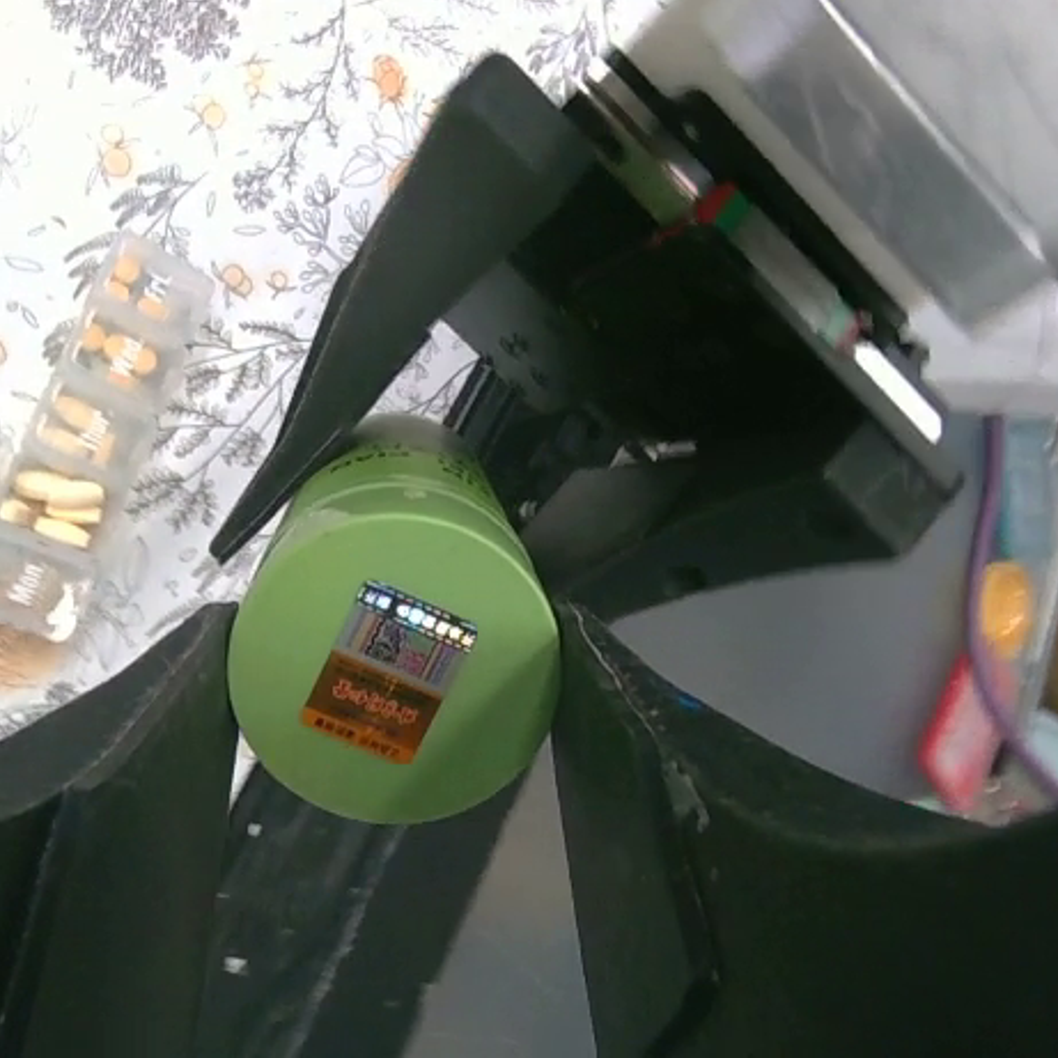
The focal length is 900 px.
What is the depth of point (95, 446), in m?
0.311
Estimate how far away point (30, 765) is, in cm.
8.0
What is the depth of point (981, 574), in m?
0.666
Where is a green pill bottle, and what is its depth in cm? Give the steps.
Position in the image: (393, 646)
Opposite edges: (237, 713), (525, 555)
Span in pixels = sqrt((525 - 237)^2 + (713 - 555)^2) = 328 px
Real span: about 4.8 cm
Distance = focal length * real span / span in pixels = 900 * 4.8 / 328 = 13.2 cm
